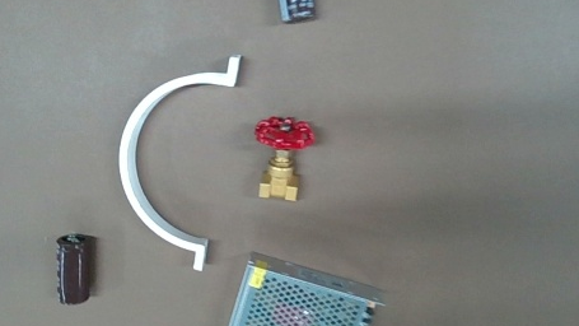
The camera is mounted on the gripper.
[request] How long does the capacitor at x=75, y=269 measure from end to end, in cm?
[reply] about 6.7 cm
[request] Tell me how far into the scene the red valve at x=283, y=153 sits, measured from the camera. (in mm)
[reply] about 435 mm
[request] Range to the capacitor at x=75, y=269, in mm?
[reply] about 465 mm
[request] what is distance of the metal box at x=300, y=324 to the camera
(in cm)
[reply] about 45.9 cm
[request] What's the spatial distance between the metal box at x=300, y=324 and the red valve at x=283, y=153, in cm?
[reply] about 16.0 cm
